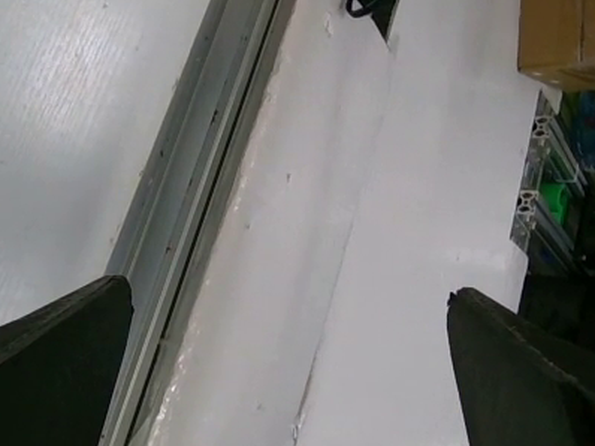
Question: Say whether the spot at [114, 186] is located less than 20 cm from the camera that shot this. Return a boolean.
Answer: False

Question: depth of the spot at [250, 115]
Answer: About 42 cm.

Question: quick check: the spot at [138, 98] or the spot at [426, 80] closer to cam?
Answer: The spot at [138, 98].

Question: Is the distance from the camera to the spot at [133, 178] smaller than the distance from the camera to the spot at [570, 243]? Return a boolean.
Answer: True

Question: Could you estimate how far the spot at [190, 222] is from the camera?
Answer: About 39 cm.

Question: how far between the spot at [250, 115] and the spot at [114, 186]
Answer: About 12 cm.

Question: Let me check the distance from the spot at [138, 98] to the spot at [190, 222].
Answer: About 9 cm.

